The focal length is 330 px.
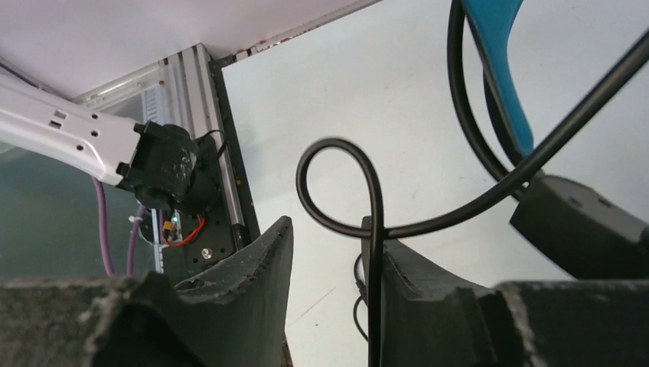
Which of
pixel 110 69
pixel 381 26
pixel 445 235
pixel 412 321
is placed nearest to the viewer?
pixel 412 321

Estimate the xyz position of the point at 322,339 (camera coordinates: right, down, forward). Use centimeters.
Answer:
(-0.5, 17.9, 37.6)

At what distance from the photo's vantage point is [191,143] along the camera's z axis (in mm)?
380

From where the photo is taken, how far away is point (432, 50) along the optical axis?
19.34 inches

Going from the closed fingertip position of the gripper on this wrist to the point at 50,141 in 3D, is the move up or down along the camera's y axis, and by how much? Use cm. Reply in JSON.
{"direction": "up", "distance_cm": 5.6}

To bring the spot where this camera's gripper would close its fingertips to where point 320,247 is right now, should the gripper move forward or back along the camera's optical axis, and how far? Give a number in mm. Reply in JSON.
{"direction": "forward", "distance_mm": 267}

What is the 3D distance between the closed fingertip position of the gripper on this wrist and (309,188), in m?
0.302

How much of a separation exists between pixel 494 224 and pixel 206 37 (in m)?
0.567

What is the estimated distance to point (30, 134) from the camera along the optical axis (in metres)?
0.291

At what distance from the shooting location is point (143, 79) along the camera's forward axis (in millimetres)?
603

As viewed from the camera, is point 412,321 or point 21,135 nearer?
point 412,321

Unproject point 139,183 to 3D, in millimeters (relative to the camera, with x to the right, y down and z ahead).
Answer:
(-195, 0, 340)

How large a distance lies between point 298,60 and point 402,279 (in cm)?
51.8

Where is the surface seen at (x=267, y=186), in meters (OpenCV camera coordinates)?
(-0.084, 0.004, 0.465)

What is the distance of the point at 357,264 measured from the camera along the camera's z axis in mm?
398

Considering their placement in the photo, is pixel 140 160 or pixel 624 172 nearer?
pixel 140 160

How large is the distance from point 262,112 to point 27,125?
0.941 ft

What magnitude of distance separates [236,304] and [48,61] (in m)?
0.703

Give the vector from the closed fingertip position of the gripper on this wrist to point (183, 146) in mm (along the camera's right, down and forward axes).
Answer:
(-161, -60, 219)

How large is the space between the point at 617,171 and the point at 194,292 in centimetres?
47.4

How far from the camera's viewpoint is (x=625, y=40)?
0.431m

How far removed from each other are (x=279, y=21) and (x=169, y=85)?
0.233 m

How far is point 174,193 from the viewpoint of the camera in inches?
14.13

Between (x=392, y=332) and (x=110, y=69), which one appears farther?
(x=110, y=69)

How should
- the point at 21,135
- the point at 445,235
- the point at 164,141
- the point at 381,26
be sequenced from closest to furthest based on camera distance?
the point at 21,135 → the point at 164,141 → the point at 445,235 → the point at 381,26

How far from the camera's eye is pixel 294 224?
0.435 meters

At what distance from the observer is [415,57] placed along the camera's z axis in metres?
0.493
